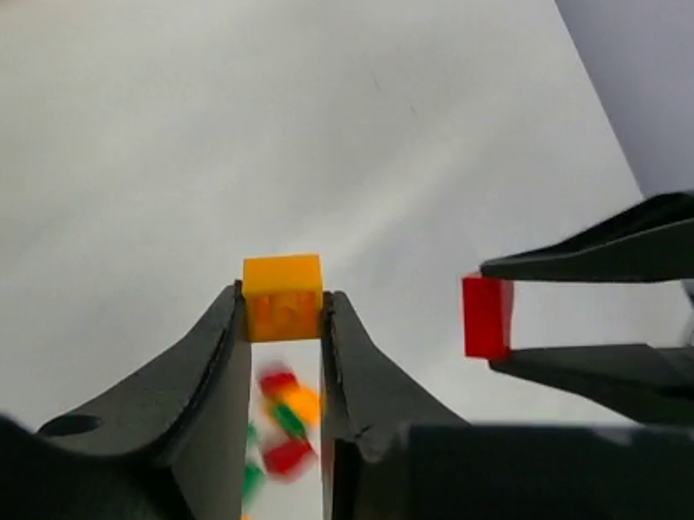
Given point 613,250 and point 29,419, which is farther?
point 29,419

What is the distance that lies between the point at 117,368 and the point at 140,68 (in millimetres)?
163

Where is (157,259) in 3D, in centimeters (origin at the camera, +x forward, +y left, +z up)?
(34.8, 10.1, 0.1)

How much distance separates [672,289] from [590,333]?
0.181 metres

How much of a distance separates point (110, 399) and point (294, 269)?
0.063 meters

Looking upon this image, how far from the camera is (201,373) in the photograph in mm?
93

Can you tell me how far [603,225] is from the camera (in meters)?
0.218

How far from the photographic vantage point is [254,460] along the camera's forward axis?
36.9 cm

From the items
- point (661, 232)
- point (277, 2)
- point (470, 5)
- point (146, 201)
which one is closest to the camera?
point (661, 232)

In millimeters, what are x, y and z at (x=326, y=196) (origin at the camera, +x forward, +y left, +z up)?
(429, 14, 42)

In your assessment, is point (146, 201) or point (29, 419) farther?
point (146, 201)

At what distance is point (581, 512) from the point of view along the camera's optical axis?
0.033 metres

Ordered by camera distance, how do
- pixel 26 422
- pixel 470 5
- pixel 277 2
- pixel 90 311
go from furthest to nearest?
pixel 470 5, pixel 277 2, pixel 90 311, pixel 26 422

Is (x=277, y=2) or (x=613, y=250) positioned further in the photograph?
(x=277, y=2)

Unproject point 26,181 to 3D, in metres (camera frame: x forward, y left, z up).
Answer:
(0.308, 0.155, 0.038)

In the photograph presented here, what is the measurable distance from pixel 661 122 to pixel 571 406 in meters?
0.327

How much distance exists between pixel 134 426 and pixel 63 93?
298 mm

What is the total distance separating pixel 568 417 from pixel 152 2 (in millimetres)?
456

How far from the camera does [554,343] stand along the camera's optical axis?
572mm

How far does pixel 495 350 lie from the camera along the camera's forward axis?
0.252 meters

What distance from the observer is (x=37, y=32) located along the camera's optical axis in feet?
1.051

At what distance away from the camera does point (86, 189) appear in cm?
32.8

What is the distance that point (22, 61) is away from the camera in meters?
0.314
